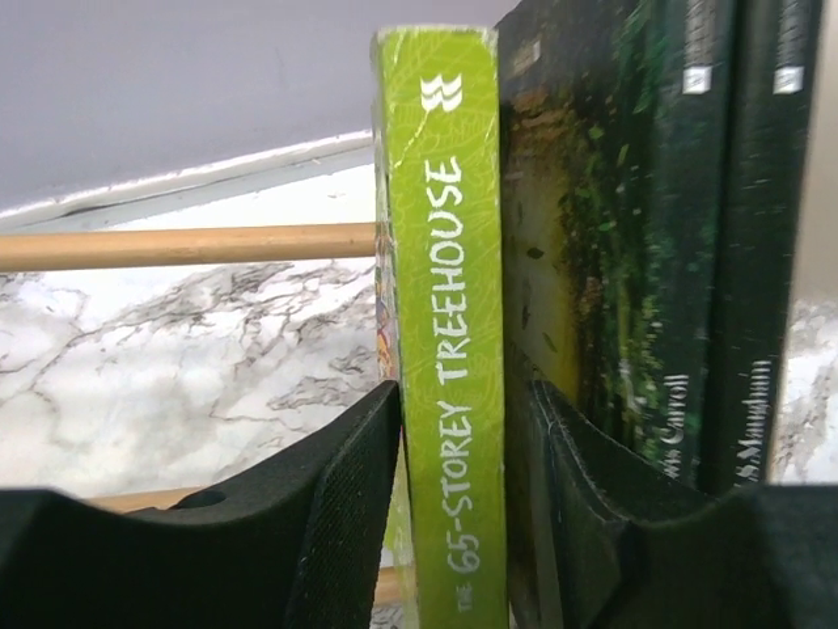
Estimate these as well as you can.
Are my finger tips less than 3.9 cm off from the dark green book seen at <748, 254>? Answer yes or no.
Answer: No
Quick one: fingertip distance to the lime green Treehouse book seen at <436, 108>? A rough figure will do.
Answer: 7 cm
